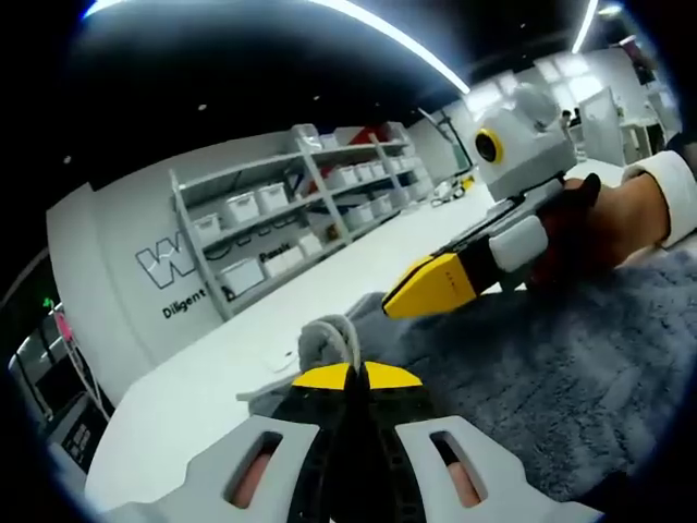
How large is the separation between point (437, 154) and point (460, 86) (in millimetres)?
1925

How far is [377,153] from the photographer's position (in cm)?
376.7

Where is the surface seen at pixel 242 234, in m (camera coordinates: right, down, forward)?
(-1.246, -0.299, 2.389)

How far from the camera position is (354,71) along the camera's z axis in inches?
106.42

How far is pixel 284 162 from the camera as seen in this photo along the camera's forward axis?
2.483 m

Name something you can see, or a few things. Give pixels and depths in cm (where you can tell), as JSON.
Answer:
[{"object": "grey towel", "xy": [566, 361]}, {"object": "white table", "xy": [218, 381], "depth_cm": 28.8}]

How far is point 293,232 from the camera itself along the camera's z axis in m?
2.916

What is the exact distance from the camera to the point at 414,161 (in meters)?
4.545

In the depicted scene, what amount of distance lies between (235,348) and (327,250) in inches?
87.23

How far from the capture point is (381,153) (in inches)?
143.41

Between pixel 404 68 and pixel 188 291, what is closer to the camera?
pixel 188 291

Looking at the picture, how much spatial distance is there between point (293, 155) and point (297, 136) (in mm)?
404

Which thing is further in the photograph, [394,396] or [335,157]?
[335,157]

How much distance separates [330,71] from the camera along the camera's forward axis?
2.518 metres

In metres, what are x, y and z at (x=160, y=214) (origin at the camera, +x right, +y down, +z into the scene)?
(-2.103, -0.516, 1.838)

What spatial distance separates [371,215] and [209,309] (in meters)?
2.565

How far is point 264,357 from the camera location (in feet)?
1.033

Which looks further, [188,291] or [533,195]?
[188,291]
